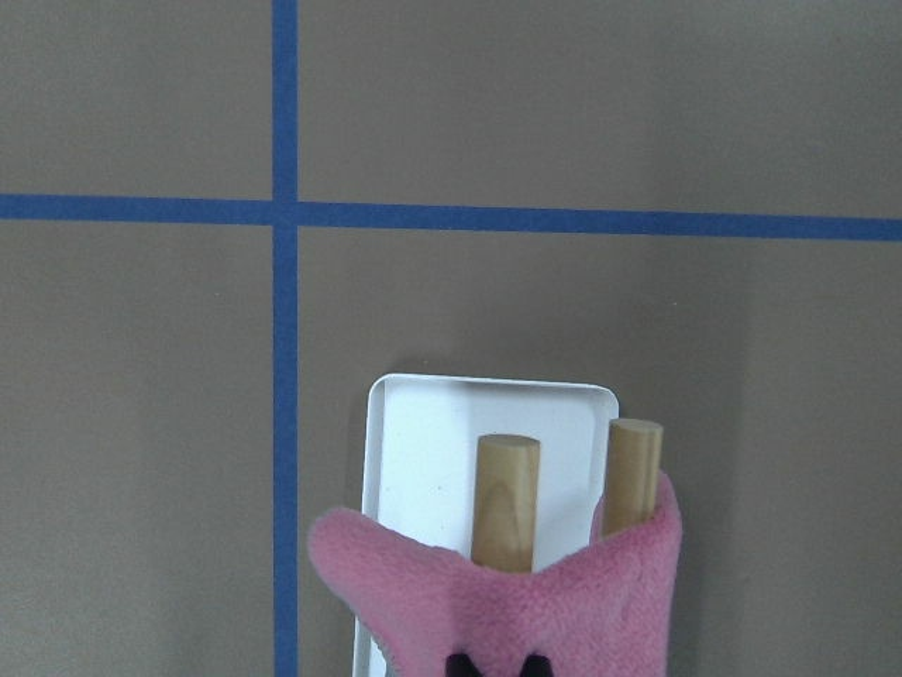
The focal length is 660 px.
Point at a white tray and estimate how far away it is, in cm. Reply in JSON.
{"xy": [427, 422], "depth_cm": 28.2}
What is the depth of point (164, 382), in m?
0.273
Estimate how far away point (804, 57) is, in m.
0.283
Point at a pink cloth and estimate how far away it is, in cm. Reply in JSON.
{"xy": [594, 612], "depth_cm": 15.0}
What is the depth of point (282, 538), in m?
0.282
